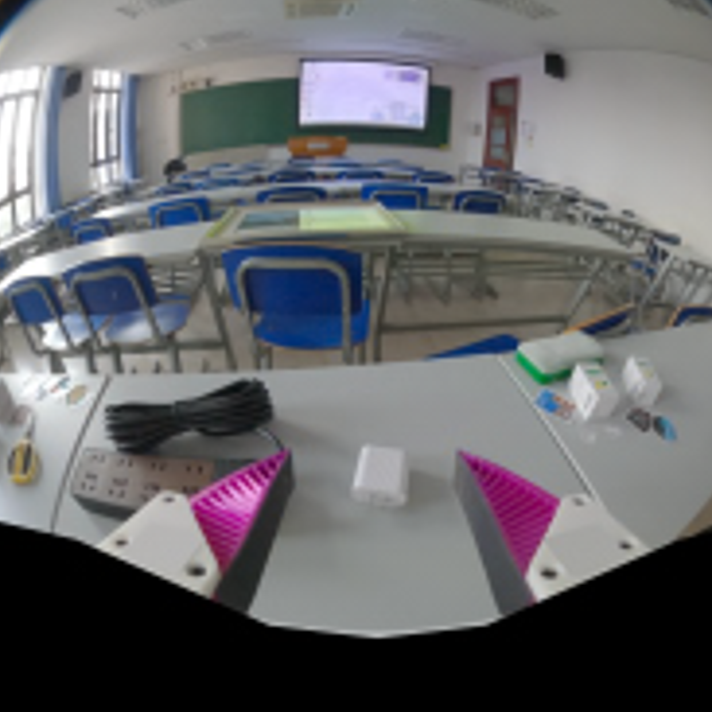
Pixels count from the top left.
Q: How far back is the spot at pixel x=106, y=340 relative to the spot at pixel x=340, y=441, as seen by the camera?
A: 71.6 cm
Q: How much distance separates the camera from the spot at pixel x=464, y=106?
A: 541.0 cm
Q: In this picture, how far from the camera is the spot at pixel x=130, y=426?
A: 29.9 cm
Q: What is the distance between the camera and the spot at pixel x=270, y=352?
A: 115.3 cm
